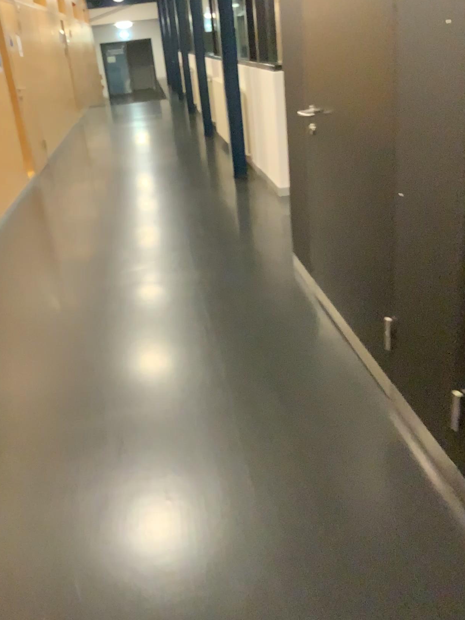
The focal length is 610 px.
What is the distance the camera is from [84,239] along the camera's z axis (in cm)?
491

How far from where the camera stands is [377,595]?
5.36ft

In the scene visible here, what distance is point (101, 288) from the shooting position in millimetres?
3910

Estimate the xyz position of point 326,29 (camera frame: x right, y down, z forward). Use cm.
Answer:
(39, -118, 253)

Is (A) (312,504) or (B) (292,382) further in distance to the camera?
(B) (292,382)

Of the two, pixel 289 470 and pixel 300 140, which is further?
pixel 300 140

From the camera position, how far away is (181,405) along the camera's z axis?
2.58 metres

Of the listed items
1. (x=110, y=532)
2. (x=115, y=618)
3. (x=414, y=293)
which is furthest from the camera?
(x=414, y=293)

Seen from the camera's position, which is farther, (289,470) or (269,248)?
(269,248)

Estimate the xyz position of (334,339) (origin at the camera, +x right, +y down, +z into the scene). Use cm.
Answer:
(50, 14, 299)

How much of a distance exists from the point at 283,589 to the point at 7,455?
1.23 m

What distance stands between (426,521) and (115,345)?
5.94ft

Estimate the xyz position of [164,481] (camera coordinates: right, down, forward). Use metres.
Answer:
(-0.24, 0.60, 2.14)

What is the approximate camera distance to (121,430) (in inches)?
96.5

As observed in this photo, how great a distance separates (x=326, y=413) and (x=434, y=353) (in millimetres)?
593

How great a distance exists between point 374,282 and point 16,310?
7.48ft

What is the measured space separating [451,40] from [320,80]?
1.23m

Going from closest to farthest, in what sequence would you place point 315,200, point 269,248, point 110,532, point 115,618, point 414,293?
point 115,618 < point 110,532 < point 414,293 < point 315,200 < point 269,248

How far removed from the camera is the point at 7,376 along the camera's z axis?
117 inches

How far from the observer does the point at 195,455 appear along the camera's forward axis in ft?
7.40

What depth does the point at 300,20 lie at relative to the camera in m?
2.88

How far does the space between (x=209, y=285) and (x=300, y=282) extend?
0.56m

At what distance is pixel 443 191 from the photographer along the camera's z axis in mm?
1742
